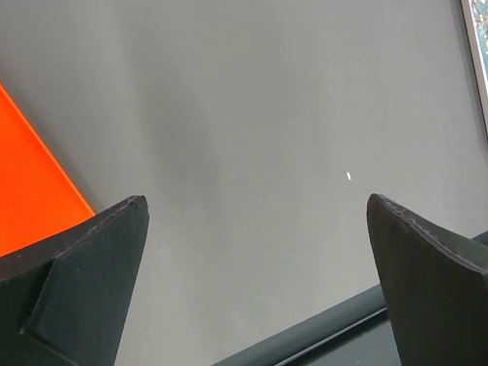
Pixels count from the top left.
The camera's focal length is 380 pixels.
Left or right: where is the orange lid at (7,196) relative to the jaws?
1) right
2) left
2)
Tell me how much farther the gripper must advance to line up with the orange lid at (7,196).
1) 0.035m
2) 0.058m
2)
